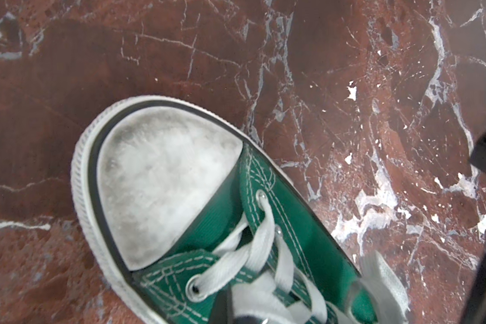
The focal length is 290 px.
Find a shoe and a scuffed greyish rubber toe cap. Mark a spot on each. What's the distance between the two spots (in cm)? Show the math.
Shoe: pixel (197, 220), depth ≈ 11.7 cm
Scuffed greyish rubber toe cap: pixel (168, 155), depth ≈ 11.9 cm
Offset in the image plane ≈ 2.7 cm
Depth offset = 11.9 - 11.7 = 0.2 cm
Distance = √(offset in the image plane² + depth offset²) = √(2.7² + 0.2²) = 2.7 cm
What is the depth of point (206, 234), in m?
0.118
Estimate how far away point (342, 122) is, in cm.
21.2
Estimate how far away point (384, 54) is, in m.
0.246
